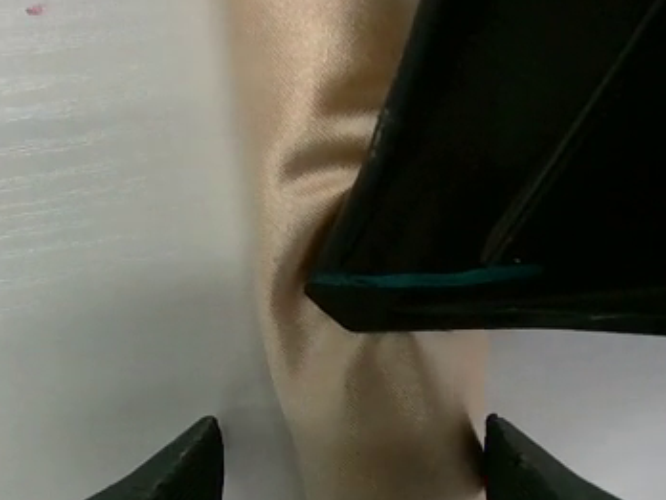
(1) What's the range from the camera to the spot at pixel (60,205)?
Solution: 13 cm
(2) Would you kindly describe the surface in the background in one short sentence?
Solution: It is a pale, whitish-grey surface with faint streaks on it.
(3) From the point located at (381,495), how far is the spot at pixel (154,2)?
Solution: 10 cm
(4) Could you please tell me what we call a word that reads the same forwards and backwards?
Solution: A palindrome
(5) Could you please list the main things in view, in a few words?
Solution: Tan satiny fabric, a dark angular object, two dark gripper tips
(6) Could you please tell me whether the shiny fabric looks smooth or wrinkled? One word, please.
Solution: Wrinkled
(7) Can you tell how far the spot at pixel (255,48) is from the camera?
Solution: 13 cm
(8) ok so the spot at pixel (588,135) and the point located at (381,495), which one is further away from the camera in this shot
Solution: The point located at (381,495)
